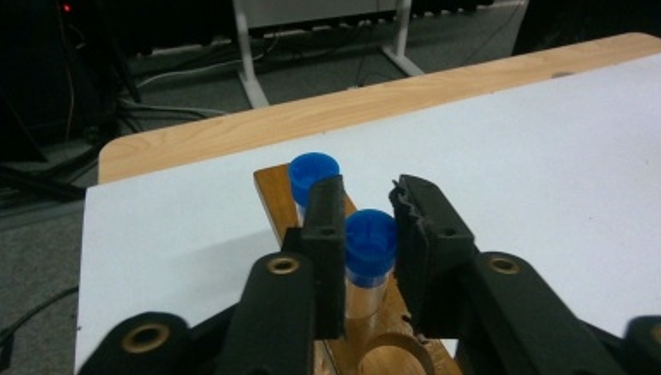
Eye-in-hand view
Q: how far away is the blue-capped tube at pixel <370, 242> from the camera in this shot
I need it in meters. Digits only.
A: 0.092
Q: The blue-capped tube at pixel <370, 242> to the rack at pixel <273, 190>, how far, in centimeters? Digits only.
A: 8.5
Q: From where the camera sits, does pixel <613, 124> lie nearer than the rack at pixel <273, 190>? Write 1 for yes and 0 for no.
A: 0
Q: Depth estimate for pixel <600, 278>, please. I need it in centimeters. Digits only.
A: 23.3
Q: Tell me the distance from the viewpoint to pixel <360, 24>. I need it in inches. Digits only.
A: 85.9
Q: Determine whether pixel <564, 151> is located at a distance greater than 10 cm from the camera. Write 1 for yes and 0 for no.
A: 1
